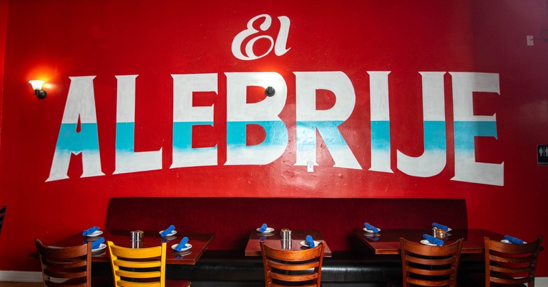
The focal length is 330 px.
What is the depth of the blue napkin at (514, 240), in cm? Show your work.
Opposite edges: (503, 237), (524, 243)
Physical size ≈ 17.9 cm
Apparent size = sqrt((524 - 503)^2 + (243 - 237)^2) = 22 px
Distance from the camera = focal length * physical size / apparent size = 330 * 17.9 / 22 = 268.5 cm
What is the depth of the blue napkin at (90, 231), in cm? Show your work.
Opposite edges: (82, 234), (99, 227)
Physical size ≈ 17.7 cm
Apparent size = sqrt((99 - 82)^2 + (234 - 227)^2) = 18 px
Distance from the camera = focal length * physical size / apparent size = 330 * 17.7 / 18 = 324.5 cm
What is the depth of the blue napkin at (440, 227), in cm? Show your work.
Opposite edges: (431, 223), (449, 229)
Physical size ≈ 18.8 cm
Apparent size = sqrt((449 - 431)^2 + (229 - 223)^2) = 19 px
Distance from the camera = focal length * physical size / apparent size = 330 * 18.8 / 19 = 326.5 cm
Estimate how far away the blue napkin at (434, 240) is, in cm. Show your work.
Opposite edges: (422, 236), (443, 244)
Physical size ≈ 18.7 cm
Apparent size = sqrt((443 - 422)^2 + (244 - 236)^2) = 22 px
Distance from the camera = focal length * physical size / apparent size = 330 * 18.7 / 22 = 280.5 cm
